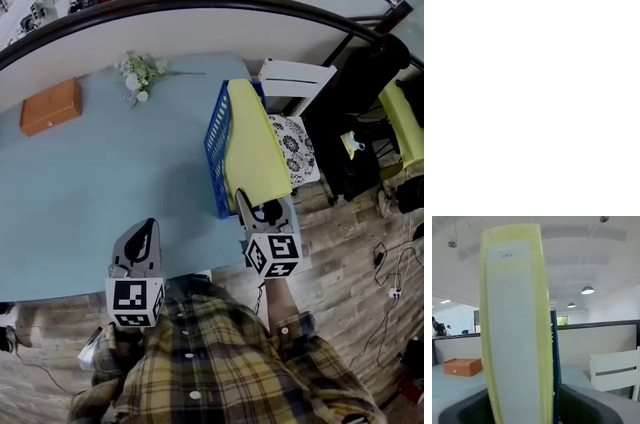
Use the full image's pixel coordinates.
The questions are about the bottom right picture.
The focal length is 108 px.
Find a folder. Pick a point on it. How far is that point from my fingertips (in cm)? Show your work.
Where the fingertips would meet: pixel (522, 383), depth ≈ 10.7 cm
Folder: pixel (514, 345), depth ≈ 6.8 cm
Ahead = object depth − fingertip depth = 6.8 − 10.7 = -3.9 cm
Right of the fingertips ≈ -0.3 cm
Down from the fingertips ≈ -4.5 cm
Straight-line distance = √(ahead² + right² + down²) = √((-3.9)² + (-0.3)² + (-4.5)²) = 6.0 cm
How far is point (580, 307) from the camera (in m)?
5.562
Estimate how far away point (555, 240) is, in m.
2.581
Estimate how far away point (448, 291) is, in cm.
292.7
